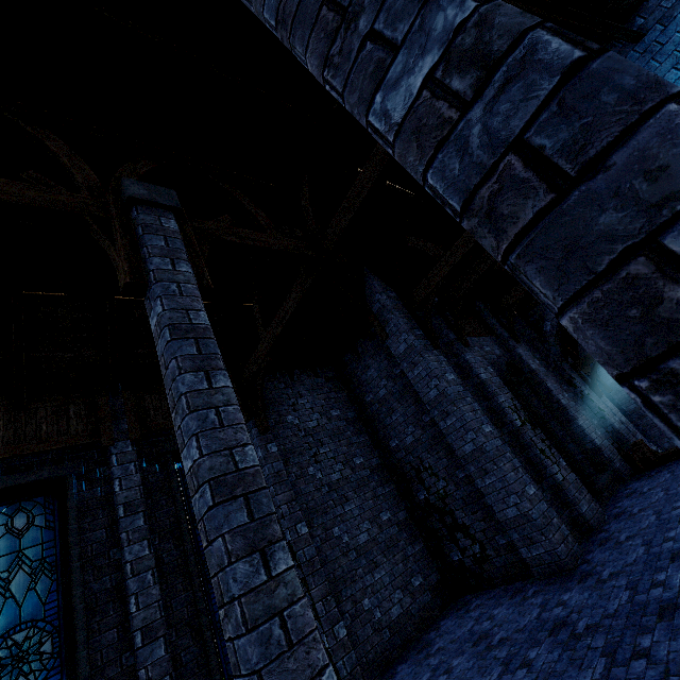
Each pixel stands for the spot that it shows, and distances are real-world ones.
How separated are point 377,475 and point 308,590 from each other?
3474mm

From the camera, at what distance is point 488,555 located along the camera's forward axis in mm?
7922

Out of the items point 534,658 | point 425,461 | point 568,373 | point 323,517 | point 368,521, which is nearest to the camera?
point 534,658

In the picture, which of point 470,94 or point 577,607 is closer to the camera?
point 470,94

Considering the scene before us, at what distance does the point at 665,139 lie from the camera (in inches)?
27.3

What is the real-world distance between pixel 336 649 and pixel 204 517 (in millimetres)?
5924

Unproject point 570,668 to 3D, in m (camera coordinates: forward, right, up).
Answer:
(4.03, 2.73, -3.90)

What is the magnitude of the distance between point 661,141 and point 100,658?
7961 millimetres

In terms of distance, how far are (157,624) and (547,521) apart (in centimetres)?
737

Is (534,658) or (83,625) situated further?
(83,625)

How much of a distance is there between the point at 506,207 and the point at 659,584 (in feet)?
21.5

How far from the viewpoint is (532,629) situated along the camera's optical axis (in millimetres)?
5273

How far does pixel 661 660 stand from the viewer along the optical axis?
3.46m

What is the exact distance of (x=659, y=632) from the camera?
3828mm

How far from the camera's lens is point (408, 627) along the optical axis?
24.4ft

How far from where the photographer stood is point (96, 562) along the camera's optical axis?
5695mm

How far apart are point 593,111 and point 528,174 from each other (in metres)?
0.17

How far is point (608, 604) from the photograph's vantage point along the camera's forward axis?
4.86 metres

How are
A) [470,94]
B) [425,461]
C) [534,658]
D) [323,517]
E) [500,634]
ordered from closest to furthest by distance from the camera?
[470,94] → [534,658] → [500,634] → [323,517] → [425,461]

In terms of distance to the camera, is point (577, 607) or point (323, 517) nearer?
point (577, 607)

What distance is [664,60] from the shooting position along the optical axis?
556 centimetres

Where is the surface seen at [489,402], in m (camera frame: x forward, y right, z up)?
(9.45, 4.15, -1.73)

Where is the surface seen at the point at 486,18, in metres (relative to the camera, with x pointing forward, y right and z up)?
(0.96, 0.41, 0.91)
